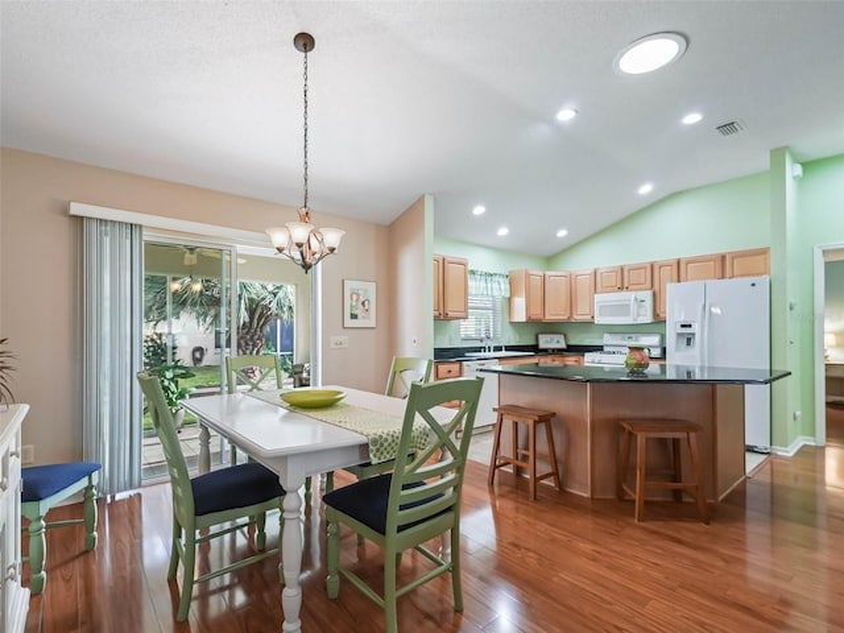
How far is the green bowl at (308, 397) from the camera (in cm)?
228.1
